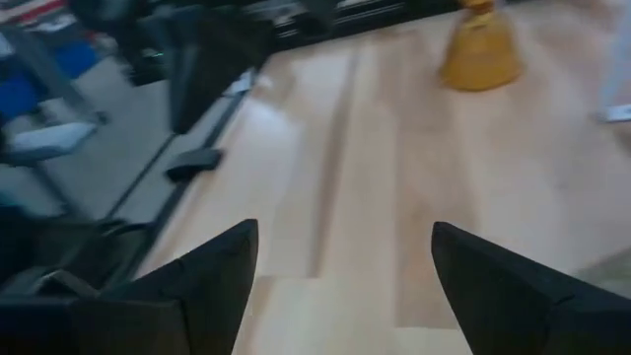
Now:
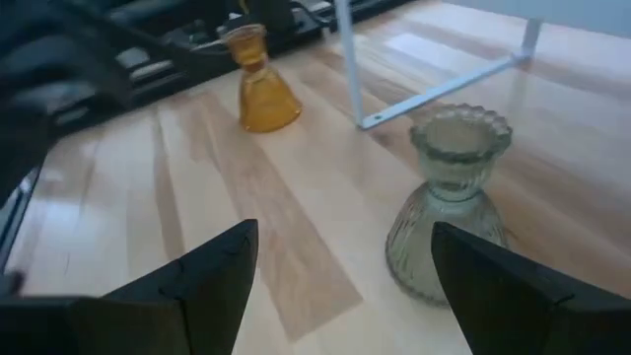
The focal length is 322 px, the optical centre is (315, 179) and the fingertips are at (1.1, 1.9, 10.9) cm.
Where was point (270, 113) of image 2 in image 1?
[478, 69]
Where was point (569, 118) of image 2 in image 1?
out of view
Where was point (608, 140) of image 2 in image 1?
out of view
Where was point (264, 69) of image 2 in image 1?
[491, 14]
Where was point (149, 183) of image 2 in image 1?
[329, 114]
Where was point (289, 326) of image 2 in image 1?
[400, 311]
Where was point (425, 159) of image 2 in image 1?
out of view
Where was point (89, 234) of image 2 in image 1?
[274, 139]
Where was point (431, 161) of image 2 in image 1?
out of view
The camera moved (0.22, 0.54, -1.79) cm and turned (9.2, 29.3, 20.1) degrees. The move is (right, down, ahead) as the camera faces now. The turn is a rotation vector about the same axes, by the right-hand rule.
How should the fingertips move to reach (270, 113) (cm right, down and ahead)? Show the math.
Same point in image 1: (478, 69)
Lens distortion: small
Corrected for the turn = (478, 69) rotated by (-9.2, -29.3, -20.1) degrees = (269, 115)
Shift in y = 115 - 113 = 2 px, too small to triangulate
Depth ≈ 32.5 cm
Right of the camera = (x - centre x) × depth / focal length = (270 - 315) × 32.5 / 322 = -4.5 cm
Down from the camera = (y - centre y) × depth / focal length = (113 - 179) × 32.5 / 322 = -6.7 cm
Offset = (right, down, depth) - fingertips = (-4.5, -6.7, 32.5) - (1.1, 1.9, 10.9) = (-5.6, -8.6, 21.6) cm
Would the fingertips close on that exact spot? no
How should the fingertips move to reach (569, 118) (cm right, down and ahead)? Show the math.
Same point in image 1: out of view, so can't triangulate
Depth ≈ 25.4 cm
Right of the camera ≈ 20.3 cm
Down from the camera ≈ -4.9 cm
Offset = (right, down, depth) - fingertips = (20.3, -4.9, 25.4) - (1.1, 1.9, 10.9) = (19.2, -6.8, 14.5) cm
Would the fingertips close on that exact spot? no
